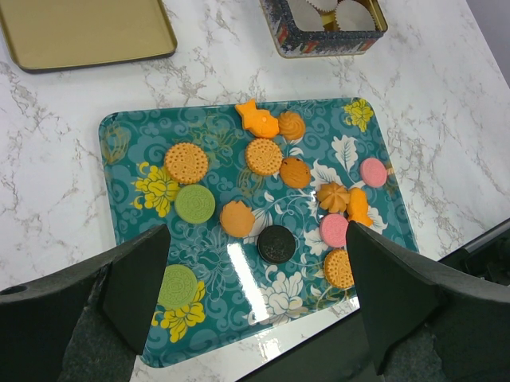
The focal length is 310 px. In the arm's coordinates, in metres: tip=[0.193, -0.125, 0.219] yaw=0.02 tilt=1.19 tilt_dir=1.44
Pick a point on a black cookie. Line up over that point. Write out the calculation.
Black cookie: pixel (275, 243)
Where the gripper would land: (193, 260)
Offset right in the picture ≈ 0.090 m
Offset up in the picture ≈ 0.020 m
Picture right, in the arm's axes = (cos(yaw), sin(yaw)) = (cos(0.02), sin(0.02)) = (1.000, 0.020)
Picture up, in the arm's axes = (-sin(yaw), cos(yaw)) = (-0.020, 1.000)
Move = offset right × picture right + offset up × picture up = 0.090 × (1.000, 0.020) + 0.020 × (-0.020, 1.000) = (0.090, 0.022) m
Goal = tip + move = (0.193, -0.125) + (0.090, 0.022) = (0.283, -0.103) m
Distance to move = √(0.090² + 0.022²) = 0.093 m
Already lined up (within 0.02 m)? 0.093 ≥ 0.02, so no
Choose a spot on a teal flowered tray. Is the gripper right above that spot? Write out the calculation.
Teal flowered tray: pixel (247, 294)
Where the gripper would land: (193, 260)
Offset right in the picture ≈ 0.061 m
Offset up in the picture ≈ -0.036 m
Picture right, in the arm's axes = (cos(yaw), sin(yaw)) = (cos(0.02), sin(0.02)) = (1.000, 0.020)
Picture up, in the arm's axes = (-sin(yaw), cos(yaw)) = (-0.020, 1.000)
Move = offset right × picture right + offset up × picture up = 0.061 × (1.000, 0.020) + (-0.036) × (-0.020, 1.000) = (0.062, -0.035) m
Goal = tip + move = (0.193, -0.125) + (0.062, -0.035) = (0.255, -0.160) m
Distance to move = √(0.062² + (-0.035)²) = 0.071 m
Lined up (within 0.02 m)? 0.071 ≥ 0.02, so no
